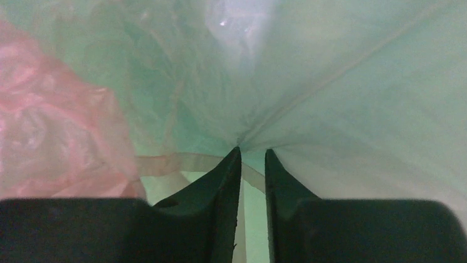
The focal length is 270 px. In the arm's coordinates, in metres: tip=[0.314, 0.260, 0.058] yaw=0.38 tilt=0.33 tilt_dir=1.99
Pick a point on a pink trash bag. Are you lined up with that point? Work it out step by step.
Pink trash bag: pixel (67, 152)
Spot straight below the gripper: (254, 133)
Gap right in the image ~ -0.139 m
Gap up in the image ~ -0.031 m
Image right, in the arm's axes = (cos(yaw), sin(yaw)) = (cos(0.38), sin(0.38)) = (0.929, 0.371)
Image up, in the arm's axes = (-sin(yaw), cos(yaw)) = (-0.371, 0.929)
Move = gap right * image right + gap up * image up = -0.139 * (0.929, 0.371) + (-0.031) * (-0.371, 0.929) = (-0.118, -0.080) m
Target = tip + move = (0.314, 0.260) + (-0.118, -0.080) = (0.196, 0.180) m
Length of the move = sqrt((-0.118)**2 + (-0.080)**2) = 0.143 m
Lined up (within 0.02 m)? 0.143 >= 0.02, so no
